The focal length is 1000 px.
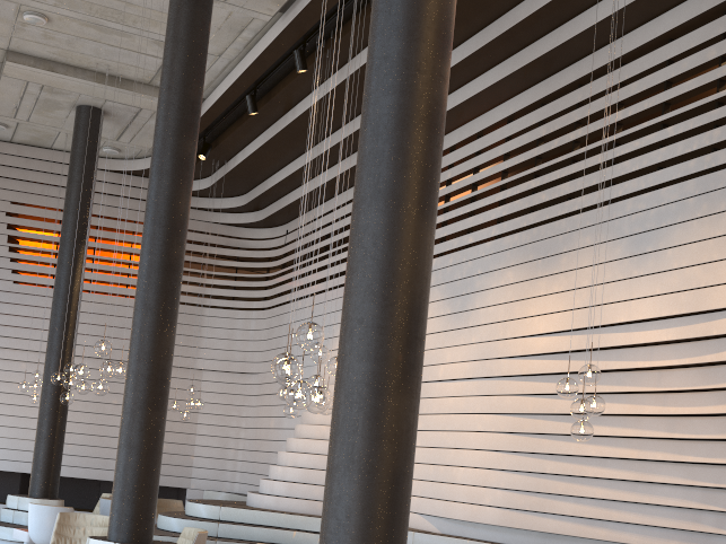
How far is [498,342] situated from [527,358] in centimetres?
50

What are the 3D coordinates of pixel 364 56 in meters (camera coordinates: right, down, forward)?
(0.01, -2.26, 10.90)

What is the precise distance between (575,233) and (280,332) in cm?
735

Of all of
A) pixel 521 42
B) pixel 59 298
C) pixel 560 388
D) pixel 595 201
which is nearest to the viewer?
pixel 560 388

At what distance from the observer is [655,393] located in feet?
26.9

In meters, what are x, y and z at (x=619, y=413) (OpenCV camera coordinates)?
(2.15, 1.19, 8.34)

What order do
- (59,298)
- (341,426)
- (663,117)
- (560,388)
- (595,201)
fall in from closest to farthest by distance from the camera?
(341,426)
(560,388)
(663,117)
(595,201)
(59,298)

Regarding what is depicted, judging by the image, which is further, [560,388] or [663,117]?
[663,117]

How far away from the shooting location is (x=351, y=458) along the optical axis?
161 inches

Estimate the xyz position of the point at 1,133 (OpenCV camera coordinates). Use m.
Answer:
(-5.64, -2.14, 15.71)

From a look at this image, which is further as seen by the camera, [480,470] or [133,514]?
[480,470]

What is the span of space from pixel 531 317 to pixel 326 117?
449 cm

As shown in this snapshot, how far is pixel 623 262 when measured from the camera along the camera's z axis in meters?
8.28

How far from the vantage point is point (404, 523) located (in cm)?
411

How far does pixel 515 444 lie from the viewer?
30.8 ft

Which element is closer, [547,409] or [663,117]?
[663,117]

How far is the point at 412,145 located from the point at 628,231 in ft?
14.6

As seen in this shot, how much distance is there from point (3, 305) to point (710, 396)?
11889 mm

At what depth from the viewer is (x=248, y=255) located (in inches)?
666

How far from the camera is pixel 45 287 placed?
1739cm

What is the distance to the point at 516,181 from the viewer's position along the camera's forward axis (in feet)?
33.4

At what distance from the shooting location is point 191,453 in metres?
16.1

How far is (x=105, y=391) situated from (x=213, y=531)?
2.58 m
